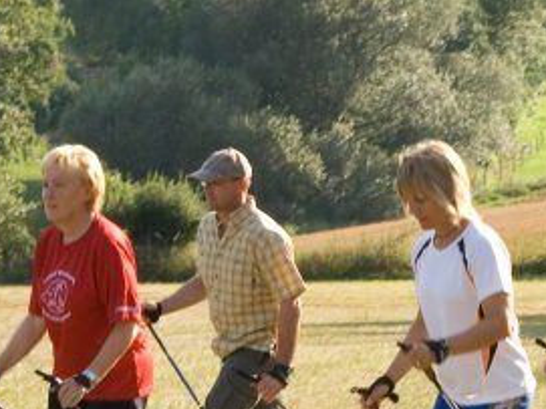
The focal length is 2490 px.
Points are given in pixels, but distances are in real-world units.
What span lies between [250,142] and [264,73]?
4269mm

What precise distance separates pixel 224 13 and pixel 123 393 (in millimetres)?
66136

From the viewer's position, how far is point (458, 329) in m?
11.4

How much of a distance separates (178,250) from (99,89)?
26.9 metres

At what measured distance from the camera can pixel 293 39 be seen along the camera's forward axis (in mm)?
77154

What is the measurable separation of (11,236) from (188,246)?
5920mm

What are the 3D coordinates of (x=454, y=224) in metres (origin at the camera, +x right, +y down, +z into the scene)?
(0.82, 0.09, 11.26)

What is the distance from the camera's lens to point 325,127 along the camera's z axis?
7550cm

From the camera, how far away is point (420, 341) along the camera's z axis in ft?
37.1

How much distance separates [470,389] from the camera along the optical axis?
11.4 metres

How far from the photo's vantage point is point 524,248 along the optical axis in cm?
4882

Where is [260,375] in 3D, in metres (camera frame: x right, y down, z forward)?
(-0.06, 0.88, 12.81)

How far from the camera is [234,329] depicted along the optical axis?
46.7ft

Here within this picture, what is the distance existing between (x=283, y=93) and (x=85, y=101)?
6.00 meters

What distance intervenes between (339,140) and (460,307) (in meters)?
62.5

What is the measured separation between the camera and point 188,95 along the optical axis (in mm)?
74968

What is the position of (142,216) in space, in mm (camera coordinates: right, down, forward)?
(-2707, 249, 52160)

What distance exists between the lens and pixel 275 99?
76.7 metres
